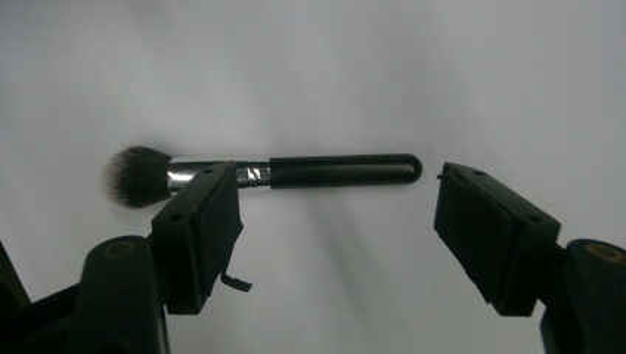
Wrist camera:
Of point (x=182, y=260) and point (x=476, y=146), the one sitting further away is point (x=476, y=146).
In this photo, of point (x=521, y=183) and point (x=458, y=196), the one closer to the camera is point (x=458, y=196).
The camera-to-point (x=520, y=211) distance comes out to 73 millimetres.
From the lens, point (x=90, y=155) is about 173 millimetres away.
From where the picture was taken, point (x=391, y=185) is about 178 millimetres away.
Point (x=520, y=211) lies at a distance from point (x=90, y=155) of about 197 millimetres.
